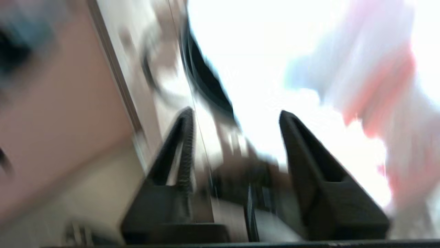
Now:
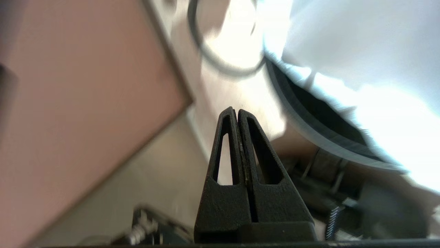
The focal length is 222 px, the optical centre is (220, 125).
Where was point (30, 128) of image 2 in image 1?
out of view
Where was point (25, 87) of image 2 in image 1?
out of view
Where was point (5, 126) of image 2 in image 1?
out of view
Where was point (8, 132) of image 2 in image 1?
out of view
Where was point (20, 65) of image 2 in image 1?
out of view
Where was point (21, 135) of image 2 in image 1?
out of view
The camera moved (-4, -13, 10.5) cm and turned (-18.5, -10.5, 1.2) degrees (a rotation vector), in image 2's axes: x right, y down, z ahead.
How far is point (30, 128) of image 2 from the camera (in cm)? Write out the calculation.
Same point in image 1: out of view, so can't triangulate
Estimated depth: about 47.8 cm
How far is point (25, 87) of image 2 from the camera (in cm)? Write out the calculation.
Same point in image 1: out of view, so can't triangulate
Estimated depth: about 46.0 cm
